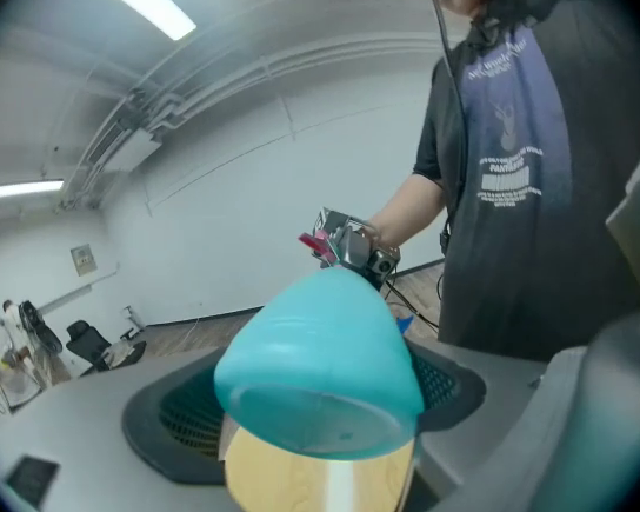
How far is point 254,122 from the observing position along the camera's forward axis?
2067 millimetres

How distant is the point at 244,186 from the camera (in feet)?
7.658

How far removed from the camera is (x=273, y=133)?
2.118 metres

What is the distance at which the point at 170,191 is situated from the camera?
2343 mm

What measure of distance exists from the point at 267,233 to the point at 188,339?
225.4 cm

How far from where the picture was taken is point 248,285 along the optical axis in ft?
9.079

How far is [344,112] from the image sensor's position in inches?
79.59

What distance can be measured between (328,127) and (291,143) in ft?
1.817

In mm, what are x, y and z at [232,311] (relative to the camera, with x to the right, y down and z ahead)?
(-1570, 1002, 2927)

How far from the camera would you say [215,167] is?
88.63 inches

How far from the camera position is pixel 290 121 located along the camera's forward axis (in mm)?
2069

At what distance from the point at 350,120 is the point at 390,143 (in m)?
0.629

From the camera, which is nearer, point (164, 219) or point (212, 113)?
point (212, 113)

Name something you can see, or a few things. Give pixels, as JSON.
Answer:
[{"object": "bottle", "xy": [322, 357]}]

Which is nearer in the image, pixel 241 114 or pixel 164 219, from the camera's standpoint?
pixel 241 114

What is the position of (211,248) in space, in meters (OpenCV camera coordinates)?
(-1.764, -0.111, 2.611)

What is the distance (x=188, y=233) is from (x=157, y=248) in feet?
3.027
